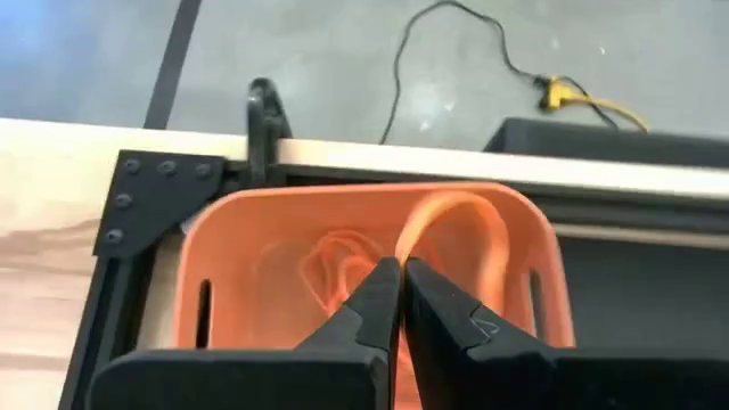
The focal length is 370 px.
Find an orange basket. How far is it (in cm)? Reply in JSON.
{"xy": [285, 246], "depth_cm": 20.1}
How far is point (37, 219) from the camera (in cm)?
21.7
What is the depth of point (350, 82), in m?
1.18
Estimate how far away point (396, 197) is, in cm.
16.7
